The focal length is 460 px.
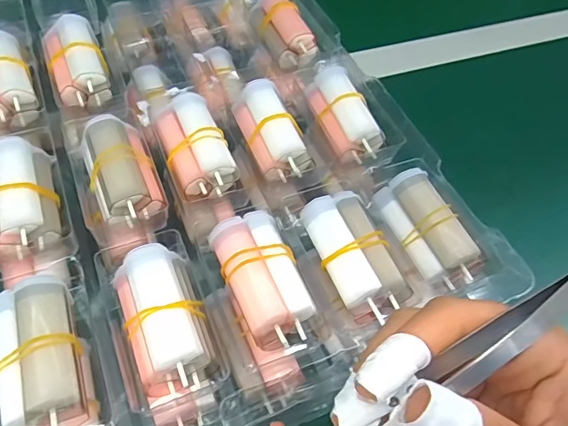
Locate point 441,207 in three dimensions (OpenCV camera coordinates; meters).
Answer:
(0.087, -0.003, 0.263)

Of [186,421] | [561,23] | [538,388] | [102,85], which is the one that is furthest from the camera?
[561,23]

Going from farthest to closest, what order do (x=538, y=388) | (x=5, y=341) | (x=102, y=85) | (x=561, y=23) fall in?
(x=561, y=23), (x=102, y=85), (x=5, y=341), (x=538, y=388)

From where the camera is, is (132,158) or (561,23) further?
(561,23)

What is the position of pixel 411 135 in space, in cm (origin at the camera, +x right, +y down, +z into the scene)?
(8.3, -5.1, 31.1)

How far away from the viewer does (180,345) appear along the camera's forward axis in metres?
0.20

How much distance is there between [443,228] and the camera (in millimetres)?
257

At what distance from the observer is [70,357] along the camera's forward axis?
0.652 ft

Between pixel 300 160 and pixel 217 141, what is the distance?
0.173 feet

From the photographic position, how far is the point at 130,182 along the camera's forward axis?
24.8cm

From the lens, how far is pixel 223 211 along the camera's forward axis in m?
0.29

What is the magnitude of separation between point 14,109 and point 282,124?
168 millimetres

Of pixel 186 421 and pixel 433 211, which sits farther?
pixel 433 211

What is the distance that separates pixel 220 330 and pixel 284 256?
60 mm

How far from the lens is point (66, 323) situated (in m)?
0.21

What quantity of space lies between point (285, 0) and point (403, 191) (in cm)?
18.9

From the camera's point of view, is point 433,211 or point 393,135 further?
point 393,135

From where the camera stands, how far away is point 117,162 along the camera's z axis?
25.3cm

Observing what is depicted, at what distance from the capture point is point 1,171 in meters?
0.24

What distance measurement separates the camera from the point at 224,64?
0.36 metres

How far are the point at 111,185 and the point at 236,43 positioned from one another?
0.712 feet

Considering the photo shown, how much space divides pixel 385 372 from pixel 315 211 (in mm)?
110

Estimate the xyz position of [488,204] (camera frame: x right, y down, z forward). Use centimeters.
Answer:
(43.3, -1.8, 101.7)
